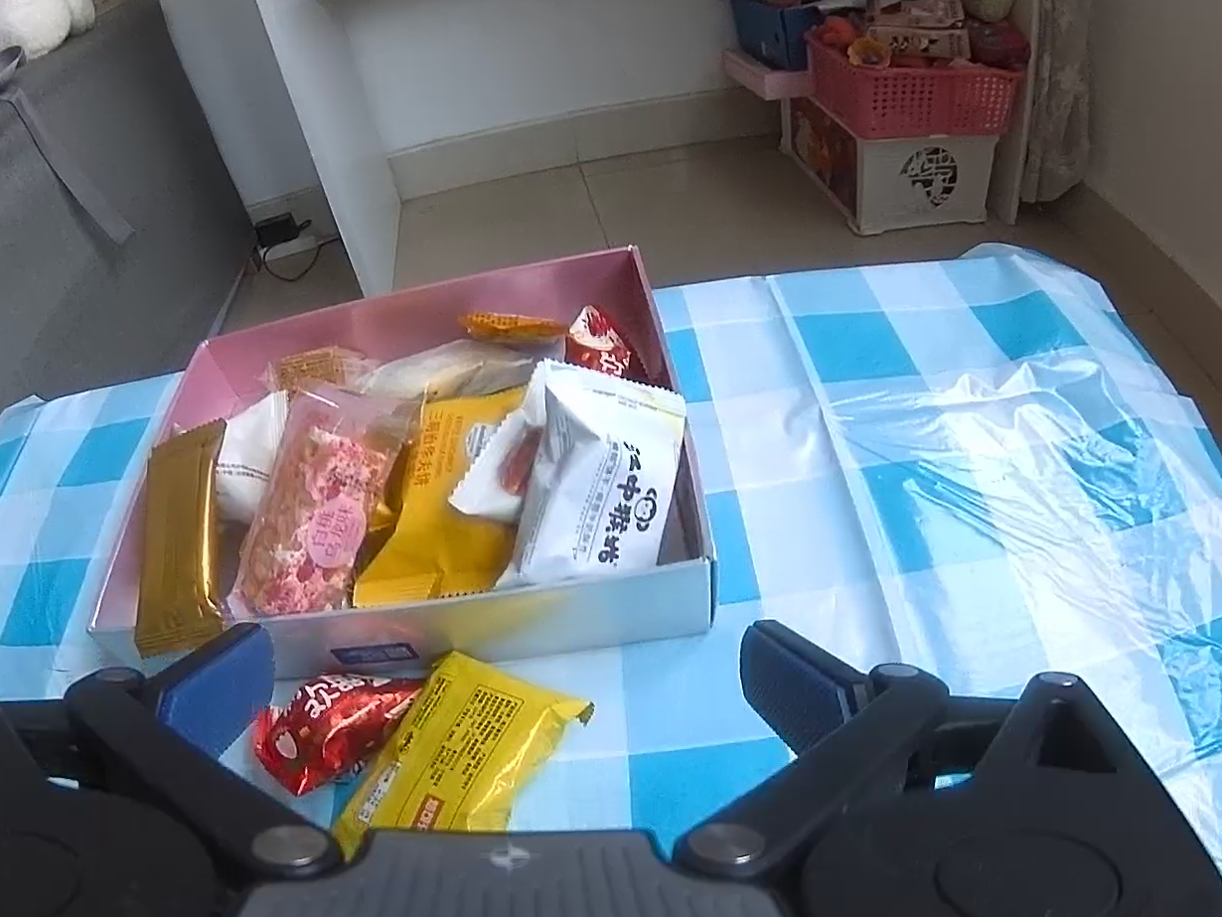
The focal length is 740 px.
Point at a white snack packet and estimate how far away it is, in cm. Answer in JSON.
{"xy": [603, 474], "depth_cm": 24.2}
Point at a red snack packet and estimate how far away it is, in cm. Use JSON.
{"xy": [339, 720], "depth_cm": 24.0}
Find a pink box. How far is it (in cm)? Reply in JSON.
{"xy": [670, 599], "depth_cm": 24.5}
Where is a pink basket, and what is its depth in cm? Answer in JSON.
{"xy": [873, 101], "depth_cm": 78.9}
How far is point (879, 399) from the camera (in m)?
0.321
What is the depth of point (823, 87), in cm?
90.9
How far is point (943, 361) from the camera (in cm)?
33.0
